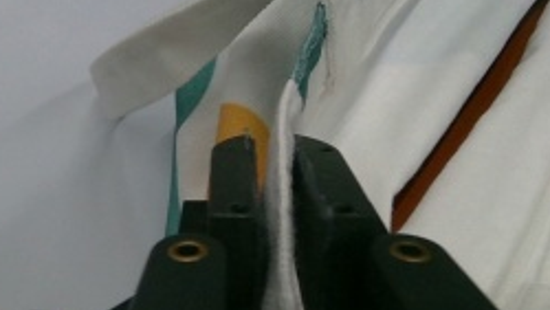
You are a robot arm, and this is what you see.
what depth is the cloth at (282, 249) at That's 0.088 metres.
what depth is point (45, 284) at That's 0.173 metres.
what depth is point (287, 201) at That's 0.094 metres.
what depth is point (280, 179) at That's 0.097 metres.
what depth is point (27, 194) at That's 0.191 metres.
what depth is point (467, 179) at That's 0.215 metres.
